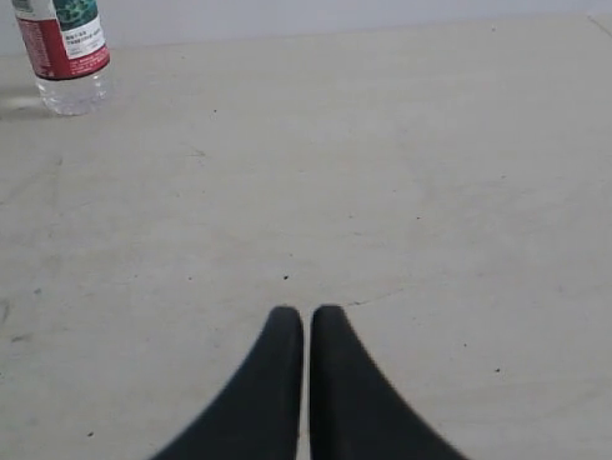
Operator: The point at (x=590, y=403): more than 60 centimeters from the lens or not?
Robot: nope
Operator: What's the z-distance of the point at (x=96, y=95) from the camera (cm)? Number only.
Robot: 55.3
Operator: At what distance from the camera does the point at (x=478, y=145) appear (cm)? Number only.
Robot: 48.9
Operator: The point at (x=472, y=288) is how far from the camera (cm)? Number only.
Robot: 37.1
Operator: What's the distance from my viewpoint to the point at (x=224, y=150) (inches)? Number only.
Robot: 19.7
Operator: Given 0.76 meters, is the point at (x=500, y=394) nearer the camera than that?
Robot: yep
